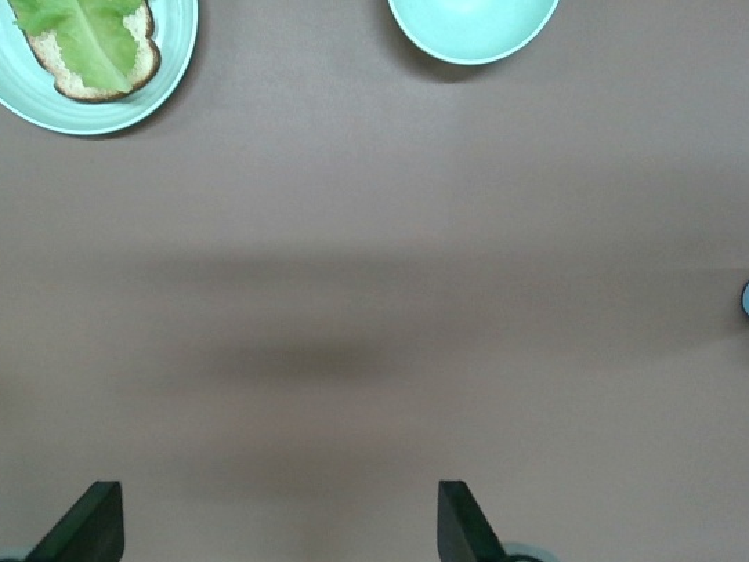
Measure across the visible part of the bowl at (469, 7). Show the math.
Actual size ~ 12.0 cm
Opposite edges: (391, 8), (554, 8)
Apparent size = 554 - 391 = 163 px
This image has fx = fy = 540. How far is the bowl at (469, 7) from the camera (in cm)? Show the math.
Distance = focal length * actual size / apparent size = 540 * 12.0 / 163 = 39.8 cm
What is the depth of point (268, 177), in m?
0.48
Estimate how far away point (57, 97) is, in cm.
44.9
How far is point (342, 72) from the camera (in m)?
0.46
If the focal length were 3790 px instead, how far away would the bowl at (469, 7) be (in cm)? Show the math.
Distance = focal length * actual size / apparent size = 3790 * 12.0 / 163 = 279.0 cm
